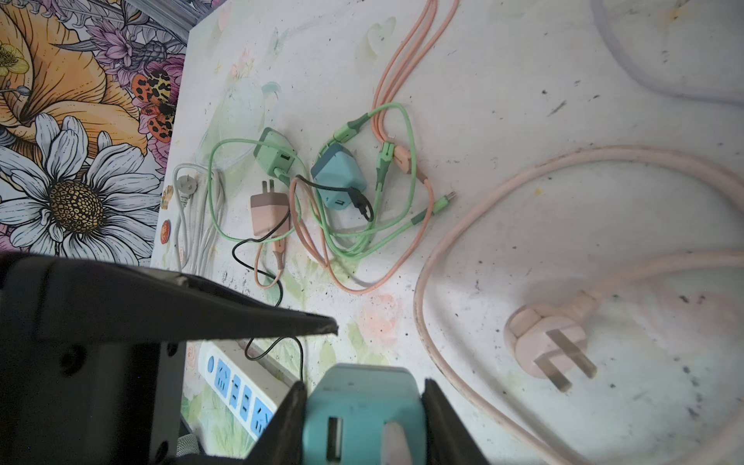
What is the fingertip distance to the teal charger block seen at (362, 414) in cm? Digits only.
1.9
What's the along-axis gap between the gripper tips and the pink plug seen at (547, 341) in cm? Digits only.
3.7
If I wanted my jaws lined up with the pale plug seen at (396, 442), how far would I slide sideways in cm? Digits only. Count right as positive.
0.9
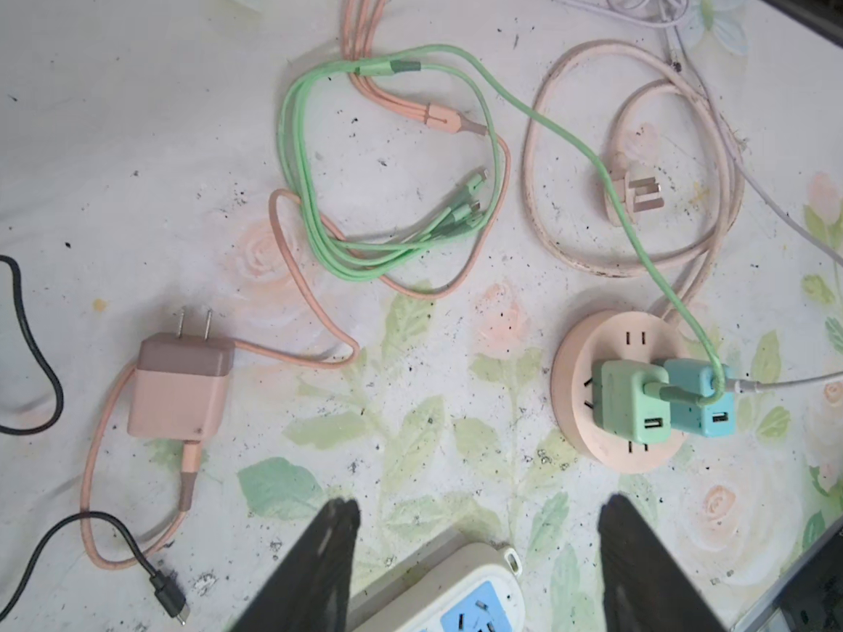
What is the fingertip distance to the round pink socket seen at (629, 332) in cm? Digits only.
26.0
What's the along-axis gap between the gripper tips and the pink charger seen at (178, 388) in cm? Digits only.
13.2
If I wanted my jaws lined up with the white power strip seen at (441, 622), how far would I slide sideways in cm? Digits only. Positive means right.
-1.9
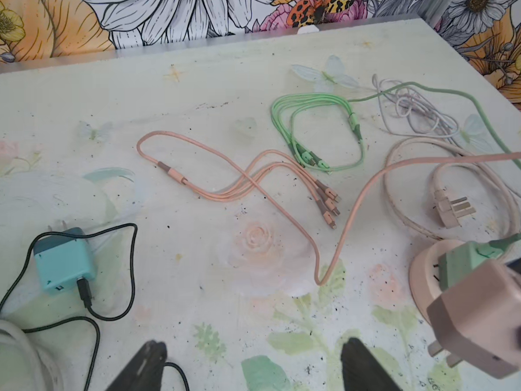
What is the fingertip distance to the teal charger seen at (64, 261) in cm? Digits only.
24.2
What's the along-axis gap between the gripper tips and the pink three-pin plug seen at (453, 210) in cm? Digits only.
25.5
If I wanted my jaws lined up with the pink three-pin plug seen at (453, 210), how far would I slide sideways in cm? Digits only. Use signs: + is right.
25.3
